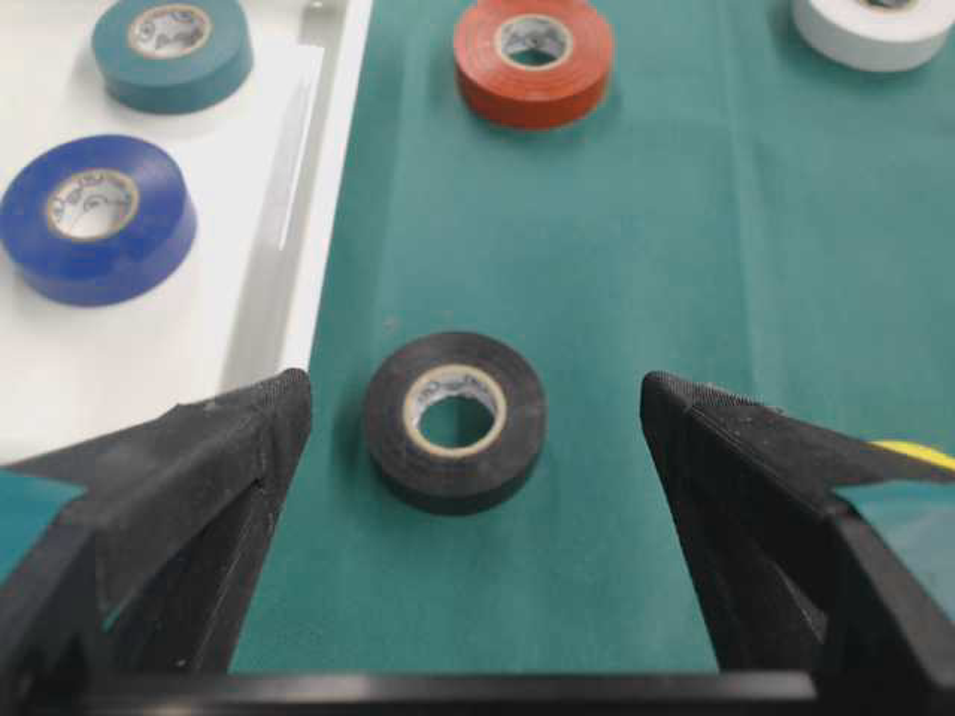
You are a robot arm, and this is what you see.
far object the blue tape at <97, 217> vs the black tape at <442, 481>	The blue tape
